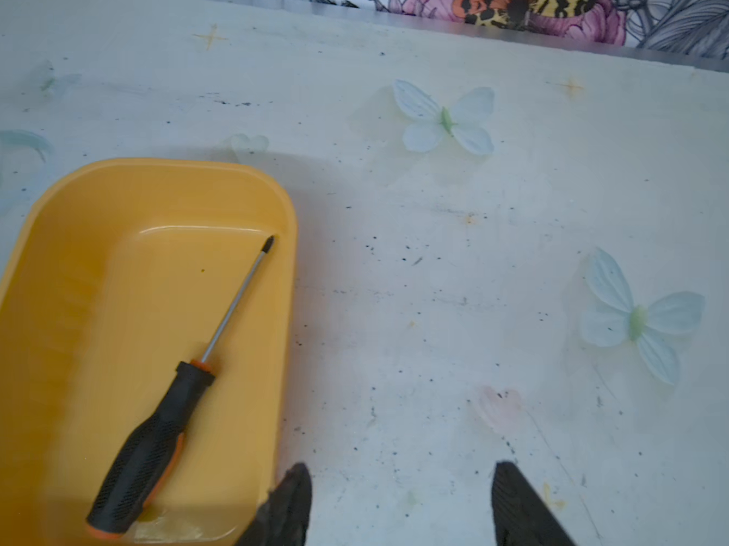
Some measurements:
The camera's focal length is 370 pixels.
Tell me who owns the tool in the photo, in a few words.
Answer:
Can't tell from the photo.
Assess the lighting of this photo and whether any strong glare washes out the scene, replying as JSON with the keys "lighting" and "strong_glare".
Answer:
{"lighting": "soft and rather dim", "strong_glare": false}
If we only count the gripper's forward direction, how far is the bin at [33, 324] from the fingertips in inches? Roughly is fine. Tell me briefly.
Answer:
5in ahead.
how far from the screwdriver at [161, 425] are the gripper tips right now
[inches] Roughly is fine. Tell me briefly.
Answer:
Looks like 8in.
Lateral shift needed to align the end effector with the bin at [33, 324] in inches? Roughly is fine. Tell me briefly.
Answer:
Estimate: 9in to the left.
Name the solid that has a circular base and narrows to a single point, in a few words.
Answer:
A cone.
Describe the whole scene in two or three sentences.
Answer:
A yellow-orange plastic tray sits on the left of a pale, scuffed surface decorated with butterflies, hearts and small stars, and a screwdriver with a black and orange handle lies inside it. Two dark gripper fingers reach in from the bottom edge, and a strip of colourful patterned material runs along the top.
